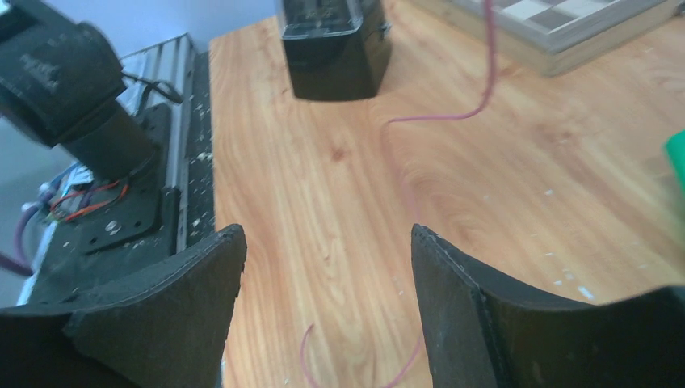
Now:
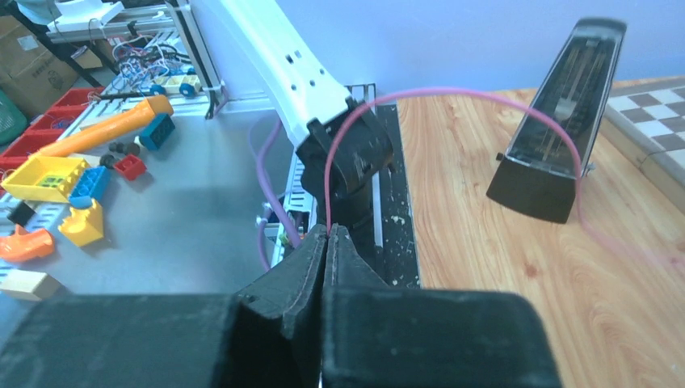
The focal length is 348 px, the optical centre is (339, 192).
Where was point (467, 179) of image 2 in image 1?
[275, 89]
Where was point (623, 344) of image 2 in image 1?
[434, 194]
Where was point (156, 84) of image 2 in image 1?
out of view
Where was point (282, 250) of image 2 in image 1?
[53, 230]
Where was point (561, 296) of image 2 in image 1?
[370, 168]
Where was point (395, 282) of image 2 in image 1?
[196, 222]
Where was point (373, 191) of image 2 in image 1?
[170, 133]
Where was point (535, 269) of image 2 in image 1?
[343, 151]
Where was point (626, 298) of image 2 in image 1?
[438, 146]
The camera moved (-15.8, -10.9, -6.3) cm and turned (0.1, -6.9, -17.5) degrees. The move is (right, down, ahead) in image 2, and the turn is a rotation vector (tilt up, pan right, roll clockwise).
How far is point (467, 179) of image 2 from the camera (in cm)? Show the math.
In image 1: (275, 89)
Lens distortion: small
Corrected for the turn = (275, 89) rotated by (-0.1, 6.9, 17.5) degrees = (350, 83)
Disparity in x = 350 - 467 = -117 px
Pixels from centre = 350 - 339 = 11 px
Depth = (focal length * move right - pixels from centre * move ahead) / disparity = (348 * (-15.8) - 11 * (-6.3)) / (-117) = (-5498.4 - (-69.3)) / (-117) = -5429.1 / (-117) = 46.4 cm
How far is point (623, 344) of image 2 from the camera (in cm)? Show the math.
In image 1: (434, 194)
Lens distortion: small
Corrected for the turn = (434, 194) rotated by (-0.1, 6.9, 17.5) degrees = (475, 231)
Disparity in x = 475 - 623 = -148 px
Pixels from centre = 475 - 339 = 136 px
Depth = (focal length * move right - pixels from centre * move ahead) / disparity = (348 * (-15.8) - 136 * (-6.3)) / (-148) = (-5498.4 - (-856.8)) / (-148) = -4641.6 / (-148) = 31.4 cm
